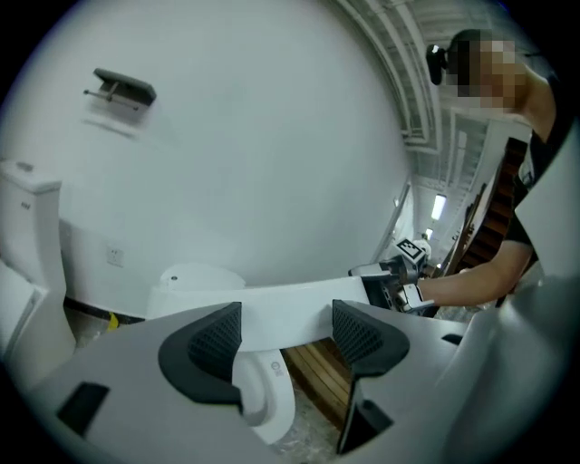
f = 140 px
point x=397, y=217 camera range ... 184 cm
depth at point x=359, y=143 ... 88 cm
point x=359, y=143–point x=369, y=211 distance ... 70 cm
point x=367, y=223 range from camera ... 137 cm
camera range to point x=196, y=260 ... 56 cm
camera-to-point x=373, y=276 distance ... 23 cm
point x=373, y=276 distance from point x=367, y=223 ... 135 cm
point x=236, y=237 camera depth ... 64 cm
